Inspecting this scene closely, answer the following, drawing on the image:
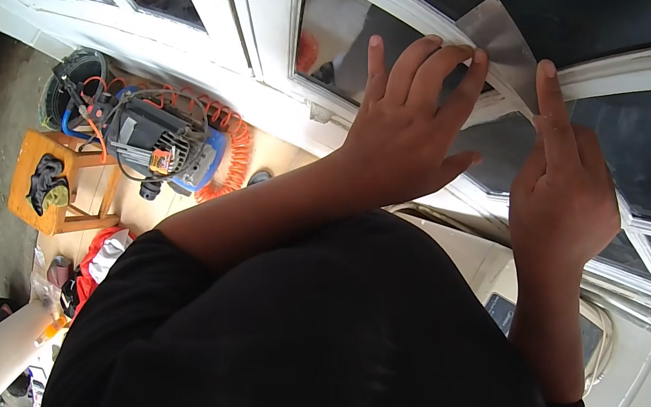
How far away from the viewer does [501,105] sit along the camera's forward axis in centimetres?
26.6

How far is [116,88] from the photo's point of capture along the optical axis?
1168mm

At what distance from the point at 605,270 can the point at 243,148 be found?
1231mm

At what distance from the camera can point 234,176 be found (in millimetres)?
1266

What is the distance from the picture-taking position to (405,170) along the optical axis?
0.849 feet

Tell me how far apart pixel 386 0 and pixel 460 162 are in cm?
15.7

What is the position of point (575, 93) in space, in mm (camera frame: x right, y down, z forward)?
(178, -92, 178)

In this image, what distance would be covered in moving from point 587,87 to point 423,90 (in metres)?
0.124

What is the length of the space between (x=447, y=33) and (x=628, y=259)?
1.979 ft

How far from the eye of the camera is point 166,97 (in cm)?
96.2

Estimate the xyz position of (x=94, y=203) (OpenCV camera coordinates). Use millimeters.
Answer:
(-1007, -47, 1156)

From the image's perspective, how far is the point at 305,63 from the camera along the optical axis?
1190 millimetres

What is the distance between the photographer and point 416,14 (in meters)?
0.218

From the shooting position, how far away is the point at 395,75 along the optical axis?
0.238m

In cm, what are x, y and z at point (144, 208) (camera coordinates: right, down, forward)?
(-76.2, -1.0, 121.4)

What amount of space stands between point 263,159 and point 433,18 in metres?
1.102

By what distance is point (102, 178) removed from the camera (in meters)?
1.173
